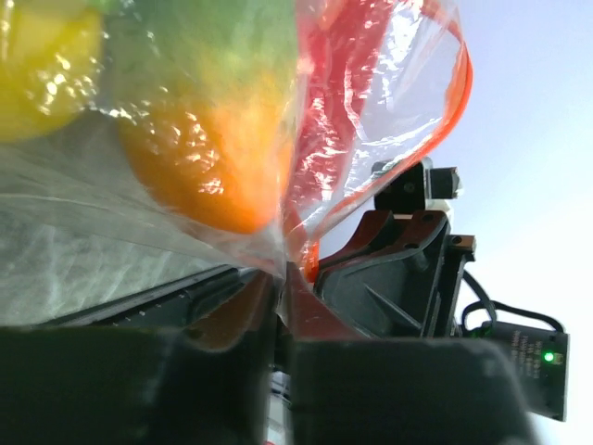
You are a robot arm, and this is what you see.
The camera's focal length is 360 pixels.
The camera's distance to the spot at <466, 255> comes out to 23.1 cm.
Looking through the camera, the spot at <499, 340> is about 24.6 cm away.
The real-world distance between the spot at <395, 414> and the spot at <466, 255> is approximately 22.7 cm.
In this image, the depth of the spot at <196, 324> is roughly 8.2 cm.
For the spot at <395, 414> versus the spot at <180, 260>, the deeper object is the spot at <180, 260>.
